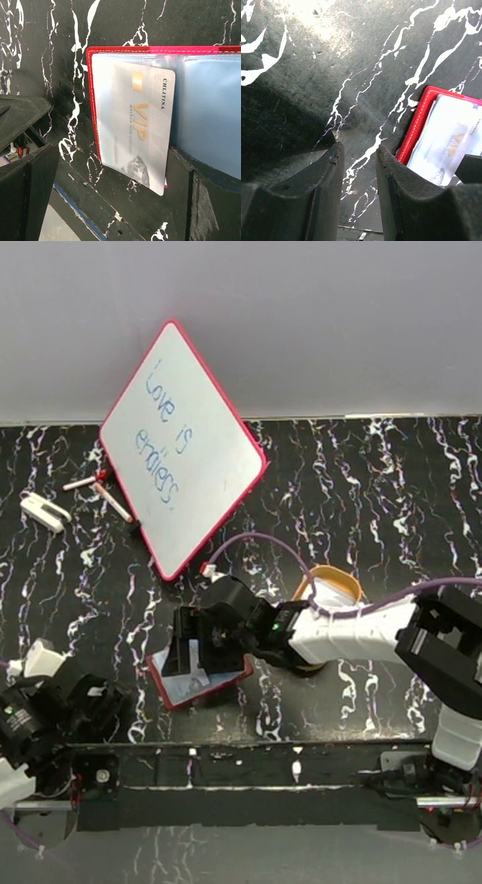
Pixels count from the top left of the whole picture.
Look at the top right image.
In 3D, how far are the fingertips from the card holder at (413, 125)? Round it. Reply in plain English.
The straight-line distance between the gripper tips and the card holder at (413, 125) is 2 inches.

